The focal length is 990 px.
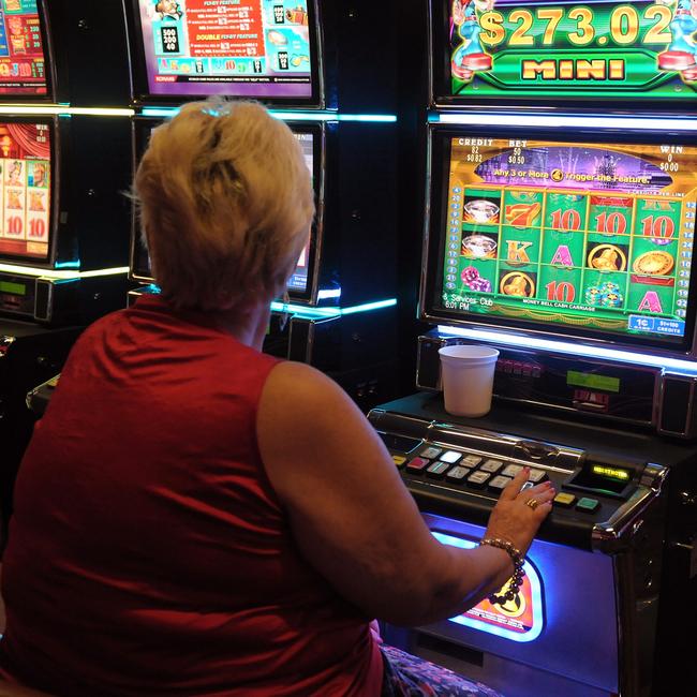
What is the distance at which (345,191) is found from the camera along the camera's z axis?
8.54 feet

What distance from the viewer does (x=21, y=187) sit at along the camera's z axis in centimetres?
340

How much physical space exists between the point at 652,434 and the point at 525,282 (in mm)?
439

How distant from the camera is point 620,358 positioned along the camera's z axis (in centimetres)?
214

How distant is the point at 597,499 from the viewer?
73.4 inches

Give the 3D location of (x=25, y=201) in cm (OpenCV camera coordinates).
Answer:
(-111, -51, 341)

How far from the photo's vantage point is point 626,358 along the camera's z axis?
214 cm

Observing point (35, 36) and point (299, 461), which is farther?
point (35, 36)

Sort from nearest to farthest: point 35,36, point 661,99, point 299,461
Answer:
1. point 299,461
2. point 661,99
3. point 35,36

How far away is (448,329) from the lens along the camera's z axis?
7.96 feet

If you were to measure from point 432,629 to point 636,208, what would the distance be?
1061 mm

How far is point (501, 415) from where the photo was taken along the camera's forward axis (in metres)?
2.29

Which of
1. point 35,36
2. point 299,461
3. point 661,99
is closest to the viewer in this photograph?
point 299,461

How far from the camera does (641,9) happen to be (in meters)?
1.99

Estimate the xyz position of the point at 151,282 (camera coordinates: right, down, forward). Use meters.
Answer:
(-0.61, -0.20, 3.06)

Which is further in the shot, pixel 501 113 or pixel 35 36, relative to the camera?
pixel 35 36

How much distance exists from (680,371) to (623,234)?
31 centimetres

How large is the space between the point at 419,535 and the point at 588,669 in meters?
0.91

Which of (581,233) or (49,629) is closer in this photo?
(49,629)

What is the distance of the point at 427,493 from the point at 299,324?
80 cm

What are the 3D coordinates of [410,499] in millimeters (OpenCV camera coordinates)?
(85, 207, 1365)

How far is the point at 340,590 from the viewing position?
1370mm

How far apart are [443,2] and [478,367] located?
0.83 meters
